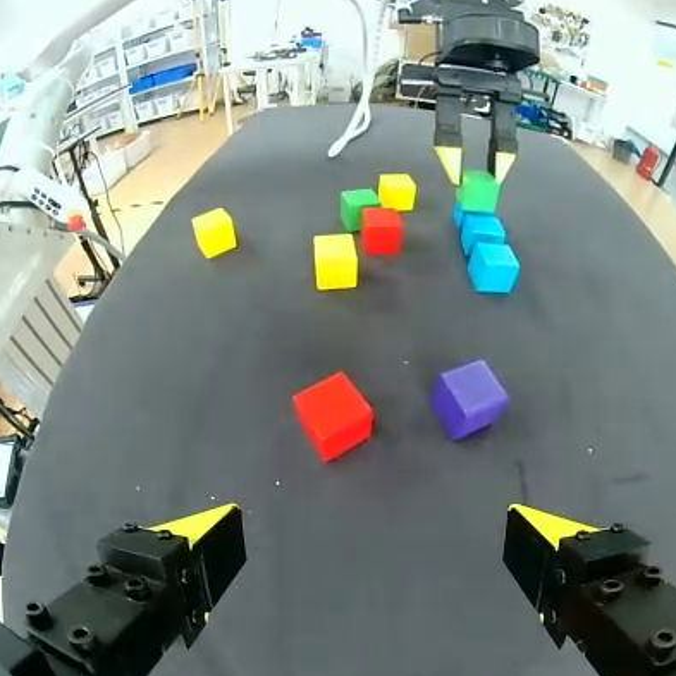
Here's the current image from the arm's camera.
If this photo were flipped top-to-bottom, would the red cube at x=332, y=411 appear to the left or right of the purple cube at x=470, y=396?
=> left
From the camera's view, a person staring at the purple cube at x=470, y=396 hears 'look at the green cube at x=360, y=198'. Which way do they turn, left or right?
=> left
Which statement about distance from the camera is true: the red cube at x=332, y=411 is nearer or the green cube at x=360, y=198 is nearer?
=> the red cube is nearer
